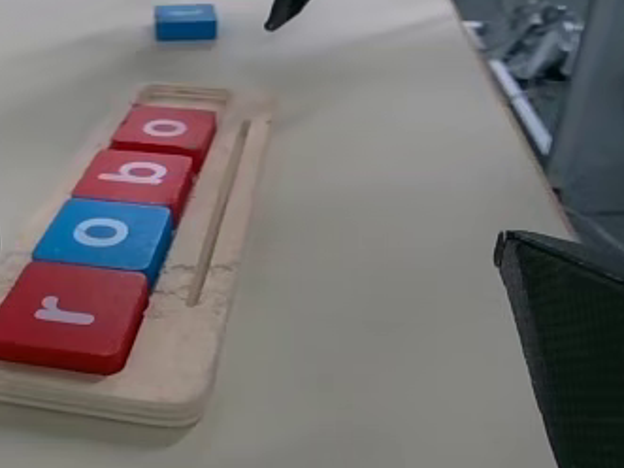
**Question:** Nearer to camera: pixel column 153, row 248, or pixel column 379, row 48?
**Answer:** Pixel column 153, row 248.

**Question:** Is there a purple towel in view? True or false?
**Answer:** False.

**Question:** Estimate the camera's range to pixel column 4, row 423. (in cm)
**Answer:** 14.4 cm.

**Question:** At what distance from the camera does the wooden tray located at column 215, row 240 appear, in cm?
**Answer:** 19.5 cm.

